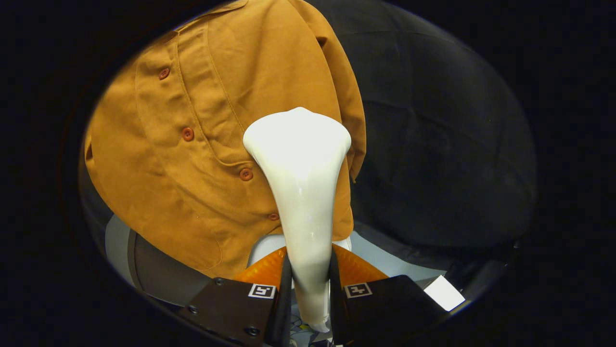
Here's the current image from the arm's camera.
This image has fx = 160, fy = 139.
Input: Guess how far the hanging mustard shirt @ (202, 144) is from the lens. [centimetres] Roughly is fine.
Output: 13
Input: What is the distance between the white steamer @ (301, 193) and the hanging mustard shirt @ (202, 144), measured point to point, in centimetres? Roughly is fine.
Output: 12
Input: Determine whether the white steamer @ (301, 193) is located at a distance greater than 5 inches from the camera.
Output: No
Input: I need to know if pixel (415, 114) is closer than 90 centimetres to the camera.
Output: Yes
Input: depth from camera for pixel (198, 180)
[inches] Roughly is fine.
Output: 5
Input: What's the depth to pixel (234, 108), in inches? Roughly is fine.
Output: 5
